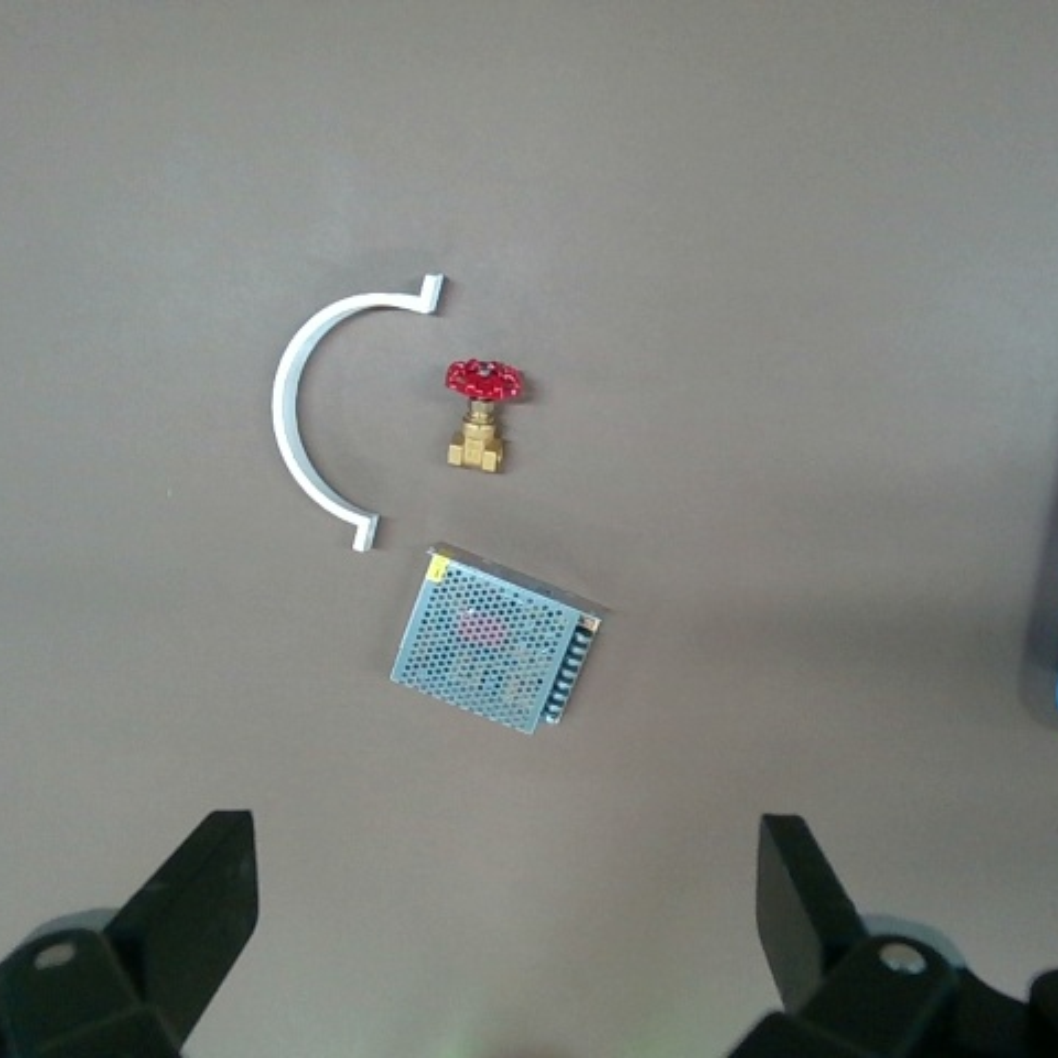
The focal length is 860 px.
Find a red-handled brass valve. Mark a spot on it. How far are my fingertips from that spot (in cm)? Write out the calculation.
Where the fingertips would meet: at (506, 861), depth ≈ 16.4 cm
Red-handled brass valve: at (481, 380), depth ≈ 56.1 cm
Forward = object depth - fingertip depth = 56.1 - 16.4 = 39.7 cm
Right of the fingertips ≈ -4.1 cm
Down from the fingertips ≈ -16.6 cm
Total distance = sqrt(forward^2 + right^2 + down^2) = sqrt(39.7^2 + (-4.1)^2 + (-16.6)^2) = 43.2 cm
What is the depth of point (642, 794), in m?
0.65
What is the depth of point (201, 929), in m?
0.13
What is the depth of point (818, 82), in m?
0.55
